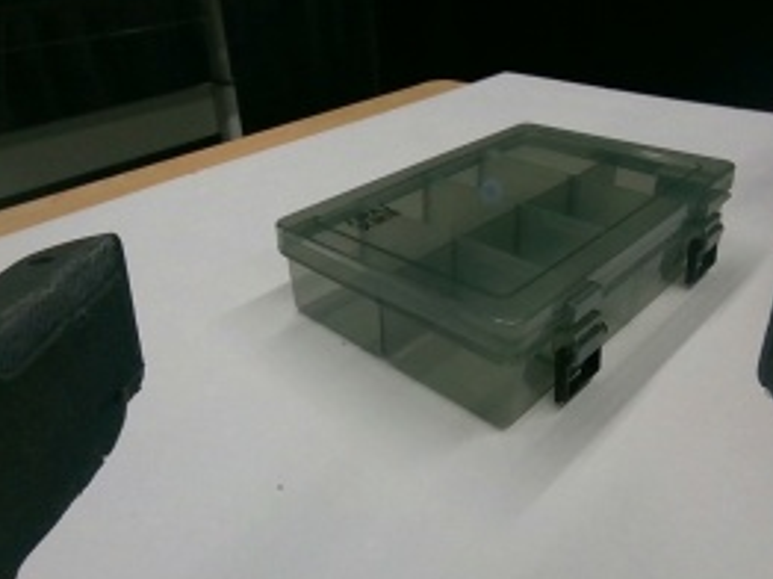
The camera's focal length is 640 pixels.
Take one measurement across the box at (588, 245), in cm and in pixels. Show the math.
Actual size ≈ 20.3 cm
Opposite edges: (348, 339), (728, 191)
Size in the image = √((728 - 348)² + (339 - 191)²) = 408 px
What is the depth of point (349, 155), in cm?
50.8
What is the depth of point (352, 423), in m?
0.24
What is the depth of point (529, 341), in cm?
22.0
